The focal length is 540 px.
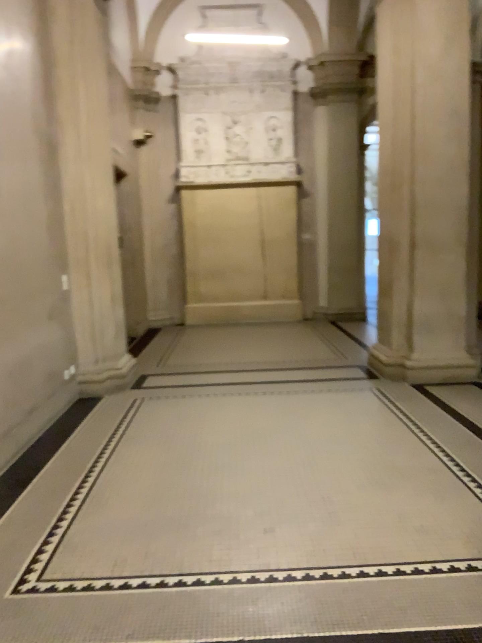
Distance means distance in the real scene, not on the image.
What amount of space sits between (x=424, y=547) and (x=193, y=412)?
257cm

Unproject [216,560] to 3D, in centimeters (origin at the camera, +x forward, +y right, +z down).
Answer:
(250, -12, 111)

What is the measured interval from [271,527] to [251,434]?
4.56 feet

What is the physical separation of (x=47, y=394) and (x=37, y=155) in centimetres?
205

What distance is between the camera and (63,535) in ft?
9.11

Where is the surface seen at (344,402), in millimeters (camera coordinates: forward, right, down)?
(4891, 922, 744)

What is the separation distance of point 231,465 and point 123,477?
699mm

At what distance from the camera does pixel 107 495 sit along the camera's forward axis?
321 cm

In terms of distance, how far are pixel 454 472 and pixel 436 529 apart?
739 millimetres

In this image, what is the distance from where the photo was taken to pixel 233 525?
2.80 meters

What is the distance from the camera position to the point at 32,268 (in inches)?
171

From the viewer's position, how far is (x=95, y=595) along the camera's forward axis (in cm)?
229

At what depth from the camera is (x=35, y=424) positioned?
13.9 feet

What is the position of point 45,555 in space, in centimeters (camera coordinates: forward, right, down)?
(260, -95, 113)

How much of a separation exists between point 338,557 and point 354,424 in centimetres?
188

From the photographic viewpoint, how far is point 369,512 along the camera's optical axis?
2867mm

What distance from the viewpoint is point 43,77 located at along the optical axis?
16.0ft

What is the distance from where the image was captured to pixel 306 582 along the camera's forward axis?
2.31 m
